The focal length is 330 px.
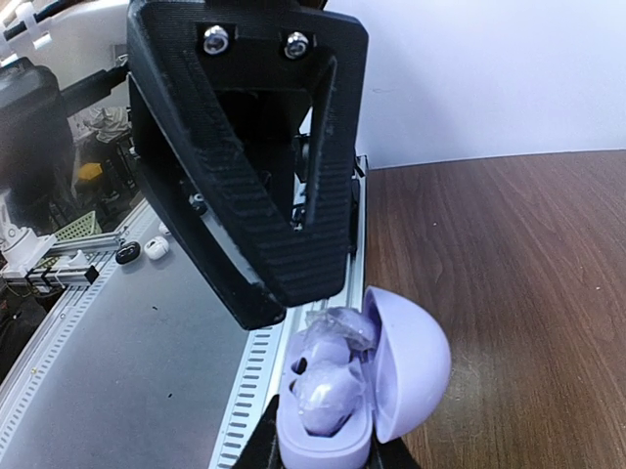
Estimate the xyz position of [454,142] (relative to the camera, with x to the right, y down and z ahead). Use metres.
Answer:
(0.284, -0.188, 0.633)

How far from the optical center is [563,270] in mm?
327

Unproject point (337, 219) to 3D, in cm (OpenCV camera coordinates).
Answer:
(0.5, -0.3, 7.6)

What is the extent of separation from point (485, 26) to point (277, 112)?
599 millimetres

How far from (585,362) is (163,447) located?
0.42 metres

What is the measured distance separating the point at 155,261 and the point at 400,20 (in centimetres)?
62.1

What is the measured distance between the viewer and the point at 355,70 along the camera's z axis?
0.274 ft

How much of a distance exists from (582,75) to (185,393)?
88.8cm

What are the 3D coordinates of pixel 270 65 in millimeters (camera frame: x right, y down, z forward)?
(-12, -44, 79)

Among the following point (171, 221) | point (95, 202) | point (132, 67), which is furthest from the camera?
point (95, 202)

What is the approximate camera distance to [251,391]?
0.30 m

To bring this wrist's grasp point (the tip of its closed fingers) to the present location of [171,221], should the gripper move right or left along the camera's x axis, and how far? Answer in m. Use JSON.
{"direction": "left", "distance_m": 0.049}

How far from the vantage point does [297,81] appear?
0.09m

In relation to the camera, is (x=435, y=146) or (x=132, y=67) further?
(x=435, y=146)

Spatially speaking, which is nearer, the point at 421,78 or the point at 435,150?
the point at 421,78

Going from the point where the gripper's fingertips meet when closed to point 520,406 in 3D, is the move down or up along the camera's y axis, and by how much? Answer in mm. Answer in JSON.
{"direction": "down", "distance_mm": 98}

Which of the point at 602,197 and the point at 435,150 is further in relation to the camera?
the point at 435,150

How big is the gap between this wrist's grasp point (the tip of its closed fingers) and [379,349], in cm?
3.6

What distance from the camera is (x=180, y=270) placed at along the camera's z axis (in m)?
0.50

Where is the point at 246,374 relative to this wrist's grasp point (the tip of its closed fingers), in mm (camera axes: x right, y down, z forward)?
(-76, 95, 229)

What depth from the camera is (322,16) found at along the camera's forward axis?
79 mm

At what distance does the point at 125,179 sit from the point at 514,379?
3480mm

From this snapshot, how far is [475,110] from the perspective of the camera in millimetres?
586

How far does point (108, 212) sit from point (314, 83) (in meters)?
3.35

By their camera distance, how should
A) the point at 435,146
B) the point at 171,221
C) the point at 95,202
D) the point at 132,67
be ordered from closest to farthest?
the point at 132,67 → the point at 171,221 → the point at 435,146 → the point at 95,202

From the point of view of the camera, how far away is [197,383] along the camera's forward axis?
32.2 centimetres

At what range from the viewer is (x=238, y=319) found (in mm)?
96
